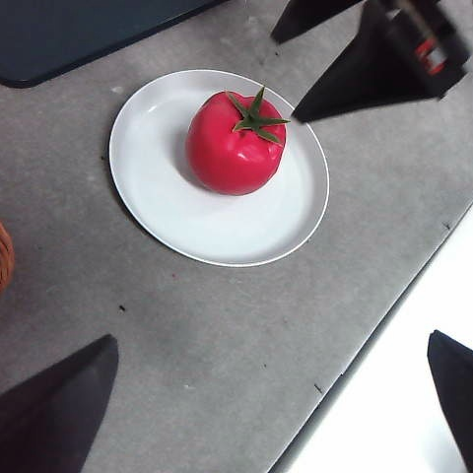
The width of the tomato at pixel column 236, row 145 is 3.0 inches.
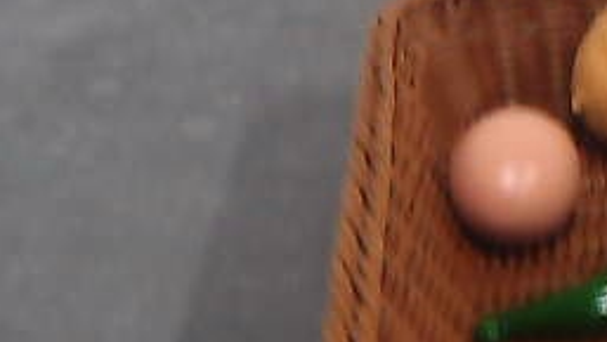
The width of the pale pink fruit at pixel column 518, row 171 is 1.7 inches.
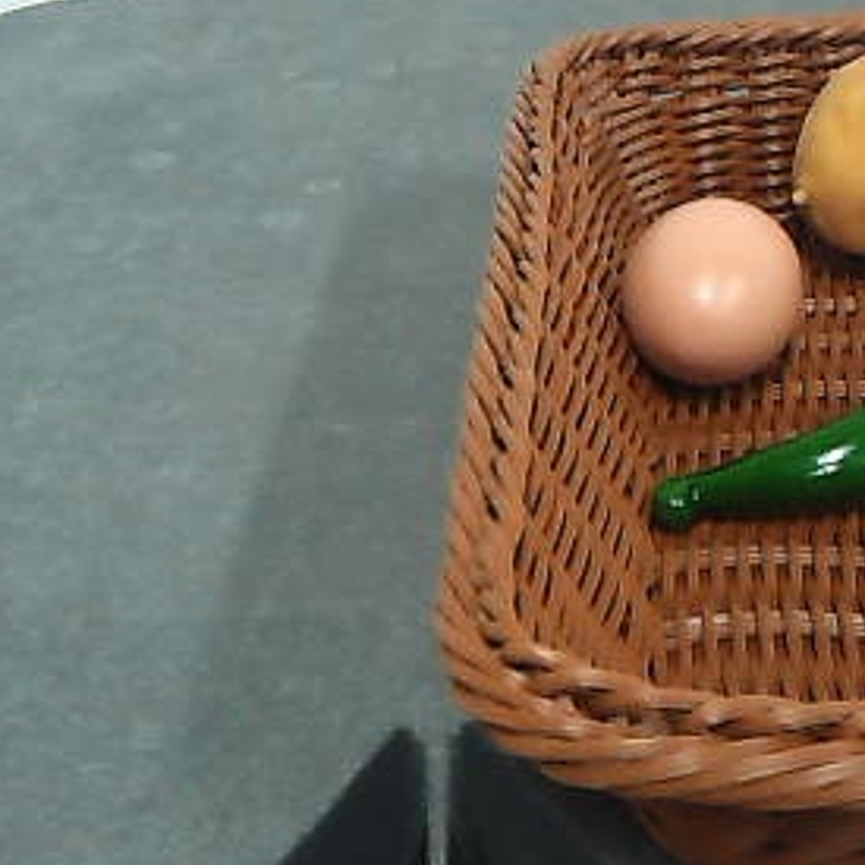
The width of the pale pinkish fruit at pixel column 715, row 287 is 1.7 inches.
